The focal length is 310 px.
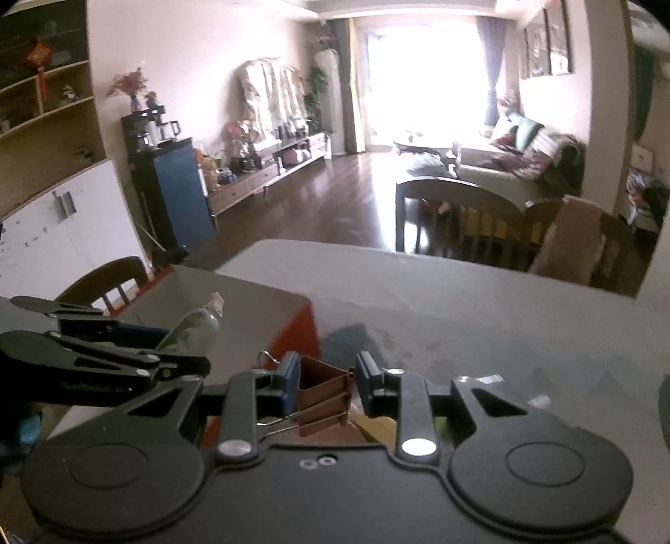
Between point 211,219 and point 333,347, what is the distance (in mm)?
2396

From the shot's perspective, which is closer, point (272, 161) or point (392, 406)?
point (392, 406)

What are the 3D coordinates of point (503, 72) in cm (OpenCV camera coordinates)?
(248.8, -303.2, 307.4)

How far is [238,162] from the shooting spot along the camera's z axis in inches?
117.54

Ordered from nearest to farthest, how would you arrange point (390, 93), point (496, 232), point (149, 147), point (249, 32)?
point (496, 232)
point (149, 147)
point (249, 32)
point (390, 93)

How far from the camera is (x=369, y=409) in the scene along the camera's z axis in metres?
0.098

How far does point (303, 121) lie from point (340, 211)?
1913 millimetres

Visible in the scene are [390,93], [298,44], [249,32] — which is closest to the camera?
[249,32]

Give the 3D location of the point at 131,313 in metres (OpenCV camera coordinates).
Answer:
(-0.309, 0.042, 0.422)

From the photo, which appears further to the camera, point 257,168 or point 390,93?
point 390,93

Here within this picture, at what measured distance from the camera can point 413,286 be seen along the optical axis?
0.547 m

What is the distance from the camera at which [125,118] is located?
176.5cm

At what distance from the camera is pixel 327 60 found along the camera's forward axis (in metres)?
3.711

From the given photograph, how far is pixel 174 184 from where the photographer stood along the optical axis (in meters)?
2.058

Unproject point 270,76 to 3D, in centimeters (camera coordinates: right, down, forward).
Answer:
(-68.1, -253.2, 307.6)

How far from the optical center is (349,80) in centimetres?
393.4

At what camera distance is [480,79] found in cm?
332.3

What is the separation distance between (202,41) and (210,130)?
0.996 m

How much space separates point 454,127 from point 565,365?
4590 millimetres

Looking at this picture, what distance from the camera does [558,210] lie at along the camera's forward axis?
30.88 inches

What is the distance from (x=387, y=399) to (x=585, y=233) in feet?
3.547

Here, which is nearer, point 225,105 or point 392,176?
point 225,105

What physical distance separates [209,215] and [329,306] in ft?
7.521
